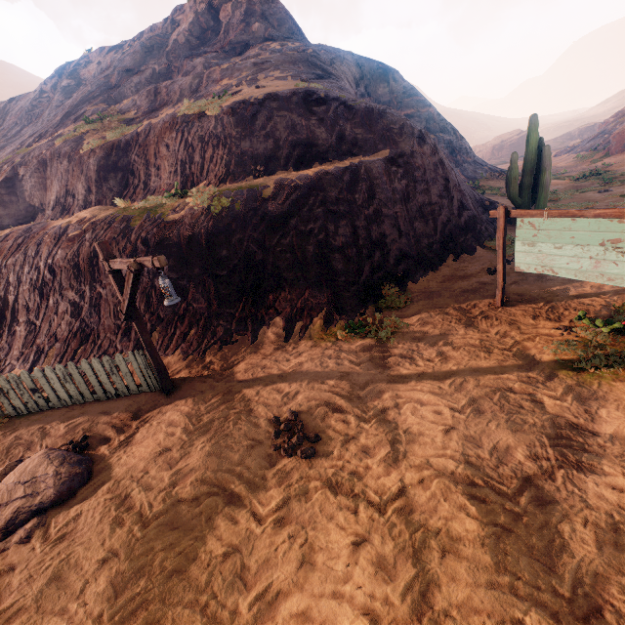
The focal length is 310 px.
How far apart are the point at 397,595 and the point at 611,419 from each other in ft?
11.7

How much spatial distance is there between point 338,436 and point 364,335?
2905 millimetres

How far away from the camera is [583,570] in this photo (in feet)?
8.95

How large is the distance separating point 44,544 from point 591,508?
630 cm

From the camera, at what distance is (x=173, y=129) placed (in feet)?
41.8

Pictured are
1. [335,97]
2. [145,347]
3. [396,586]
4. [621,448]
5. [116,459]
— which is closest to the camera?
[396,586]

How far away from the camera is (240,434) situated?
4.81 metres

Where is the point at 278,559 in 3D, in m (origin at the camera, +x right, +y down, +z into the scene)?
(-0.35, 2.56, 3.25)

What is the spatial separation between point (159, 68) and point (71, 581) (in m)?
33.5

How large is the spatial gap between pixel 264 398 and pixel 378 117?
39.5 feet

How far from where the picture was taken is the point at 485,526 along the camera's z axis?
3.15m

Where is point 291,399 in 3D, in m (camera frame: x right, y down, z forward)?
(-0.36, 1.50, 5.36)

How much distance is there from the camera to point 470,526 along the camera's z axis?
3172mm

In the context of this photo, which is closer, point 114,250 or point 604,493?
point 604,493

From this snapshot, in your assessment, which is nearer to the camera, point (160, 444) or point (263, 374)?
point (160, 444)

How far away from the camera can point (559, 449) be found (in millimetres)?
3805

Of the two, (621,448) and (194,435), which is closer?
(621,448)

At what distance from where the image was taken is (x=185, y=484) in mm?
4145

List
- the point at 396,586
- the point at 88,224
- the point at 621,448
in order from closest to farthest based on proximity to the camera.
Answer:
the point at 396,586, the point at 621,448, the point at 88,224

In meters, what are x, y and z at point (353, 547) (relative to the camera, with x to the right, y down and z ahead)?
(0.42, 2.42, 3.22)

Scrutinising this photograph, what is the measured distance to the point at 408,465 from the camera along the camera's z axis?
3.96 m

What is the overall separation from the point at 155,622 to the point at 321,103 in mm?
14818

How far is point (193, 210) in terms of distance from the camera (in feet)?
29.4
